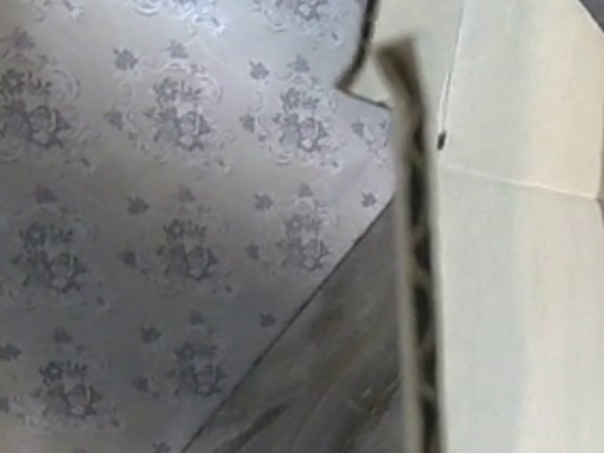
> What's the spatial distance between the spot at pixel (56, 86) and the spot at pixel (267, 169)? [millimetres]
144 mm
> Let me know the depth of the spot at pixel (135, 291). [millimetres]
557 mm
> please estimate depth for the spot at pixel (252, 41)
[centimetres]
55.8 cm
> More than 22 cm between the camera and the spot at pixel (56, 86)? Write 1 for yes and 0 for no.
1
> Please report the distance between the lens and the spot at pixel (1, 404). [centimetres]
53.1 cm
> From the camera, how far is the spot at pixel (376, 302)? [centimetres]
57.5 cm
